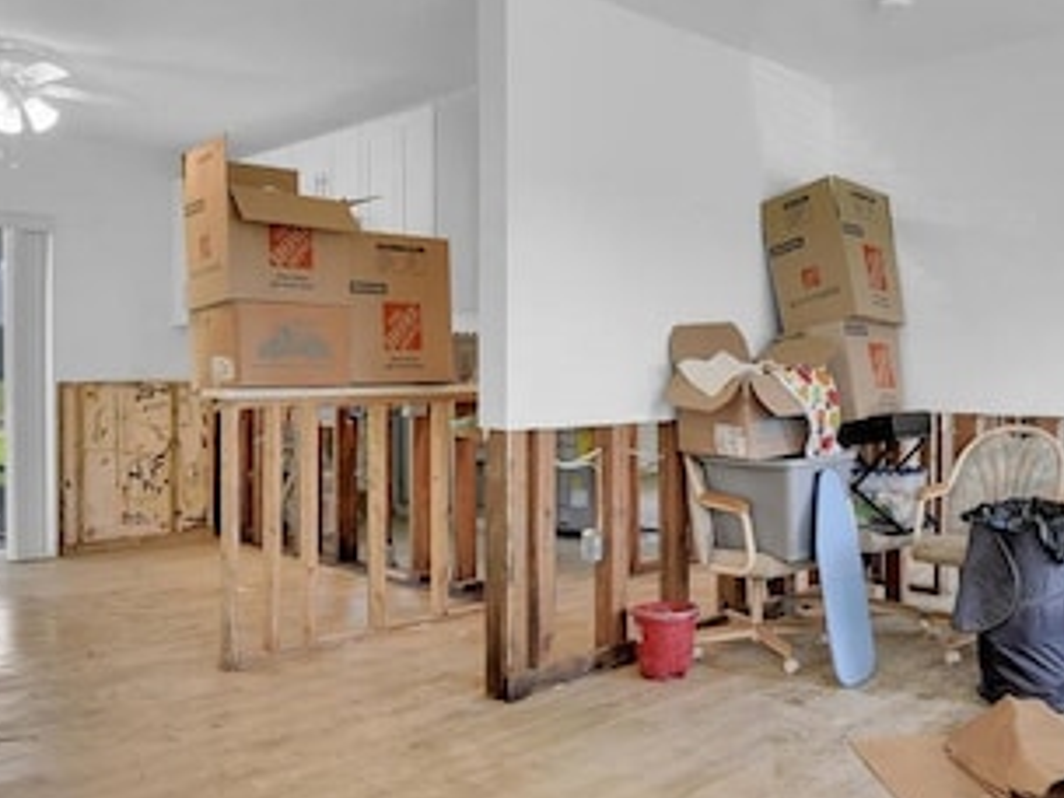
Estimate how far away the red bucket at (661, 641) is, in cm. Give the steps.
Opposite edges: (664, 602), (664, 680)
Physical span ≈ 29.9 cm
Apparent span = 680 - 602 = 78 px
Focal length ≈ 1050 px
Distance = focal length · physical span / apparent span = 1050 · 29.9 / 78 = 402.5 cm
